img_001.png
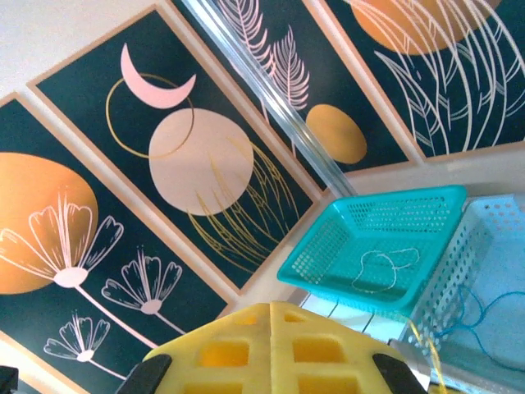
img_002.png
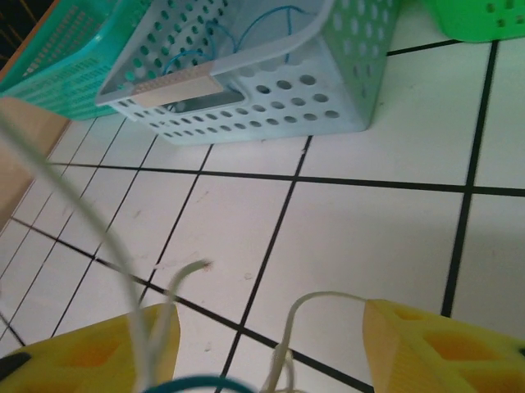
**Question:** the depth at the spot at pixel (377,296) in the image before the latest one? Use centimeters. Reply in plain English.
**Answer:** The depth at the spot at pixel (377,296) in the image before the latest one is 61.7 cm.

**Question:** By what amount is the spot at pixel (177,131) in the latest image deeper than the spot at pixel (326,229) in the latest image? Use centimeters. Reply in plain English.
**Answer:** The depth gap between the spot at pixel (326,229) in the latest image and the farther spot at pixel (177,131) in the latest image is 8.9 cm.

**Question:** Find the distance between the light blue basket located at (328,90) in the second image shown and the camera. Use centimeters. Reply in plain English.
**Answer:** The distance from the camera to the light blue basket located at (328,90) in the second image shown is 16.9 cm.

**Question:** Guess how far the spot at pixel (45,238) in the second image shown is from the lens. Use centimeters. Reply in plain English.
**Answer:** Relative to the camera, the spot at pixel (45,238) in the second image shown sits at a depth of 39.9 cm.

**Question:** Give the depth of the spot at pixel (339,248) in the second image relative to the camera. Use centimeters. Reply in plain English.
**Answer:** From the lens, the spot at pixel (339,248) in the second image is about 17.6 cm away.

